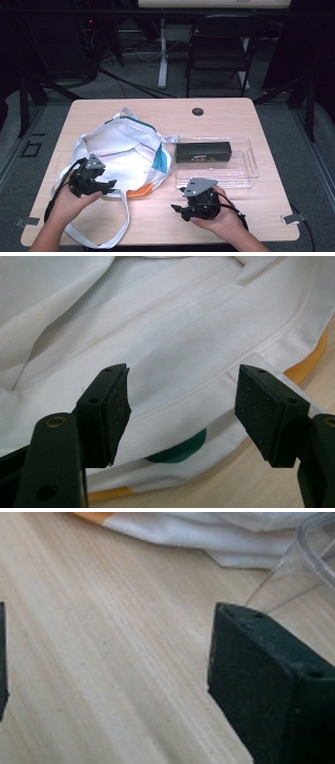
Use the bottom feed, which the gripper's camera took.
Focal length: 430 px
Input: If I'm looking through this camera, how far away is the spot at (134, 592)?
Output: I'd say 7.9 inches.
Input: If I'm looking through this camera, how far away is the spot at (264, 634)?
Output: I'd say 3.6 inches.
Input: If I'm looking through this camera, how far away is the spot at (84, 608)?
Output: I'd say 7.5 inches.
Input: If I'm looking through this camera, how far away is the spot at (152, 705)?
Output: I'd say 7.0 inches.
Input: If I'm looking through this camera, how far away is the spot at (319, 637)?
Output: I'd say 8.5 inches.
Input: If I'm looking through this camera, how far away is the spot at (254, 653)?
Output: I'd say 3.5 inches.
